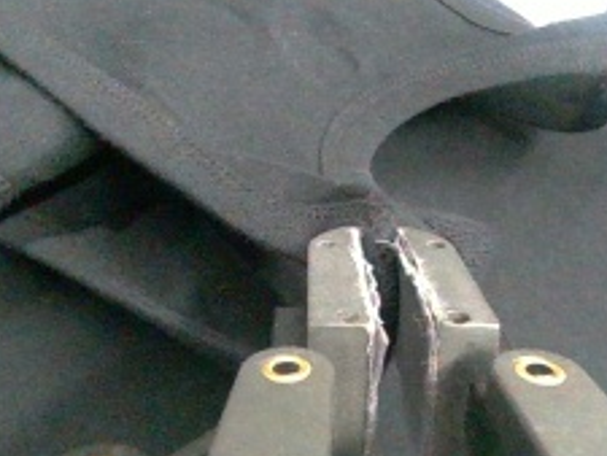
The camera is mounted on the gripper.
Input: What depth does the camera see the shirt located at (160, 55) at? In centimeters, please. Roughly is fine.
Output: Around 20 cm
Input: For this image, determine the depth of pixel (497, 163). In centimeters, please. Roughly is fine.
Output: Around 25 cm
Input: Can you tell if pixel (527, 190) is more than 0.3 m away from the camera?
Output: No
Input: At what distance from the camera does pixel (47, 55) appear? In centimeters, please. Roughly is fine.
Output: Around 14 cm
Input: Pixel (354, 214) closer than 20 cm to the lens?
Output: Yes
